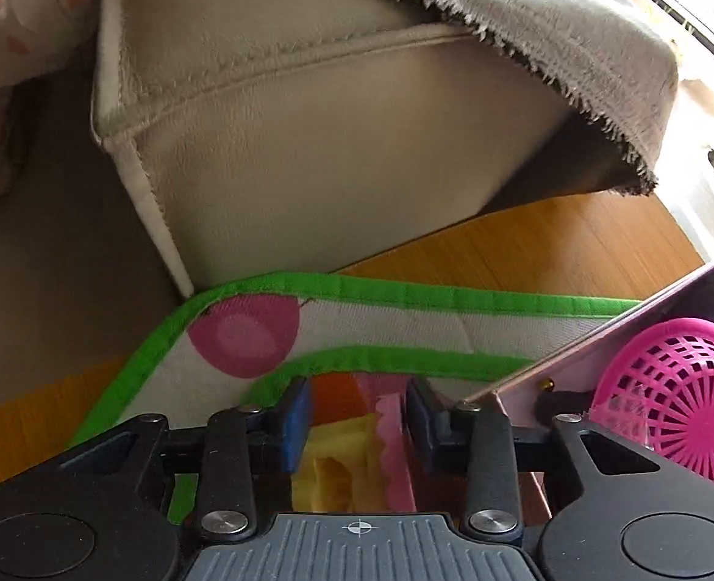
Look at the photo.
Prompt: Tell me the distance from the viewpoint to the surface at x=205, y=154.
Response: Approximately 12.5 centimetres.

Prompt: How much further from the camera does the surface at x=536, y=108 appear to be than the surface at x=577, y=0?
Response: Approximately 4.0 centimetres.

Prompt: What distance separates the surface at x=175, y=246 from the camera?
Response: Approximately 15.6 centimetres.

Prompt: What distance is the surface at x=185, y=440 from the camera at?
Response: Approximately 8.9 centimetres.

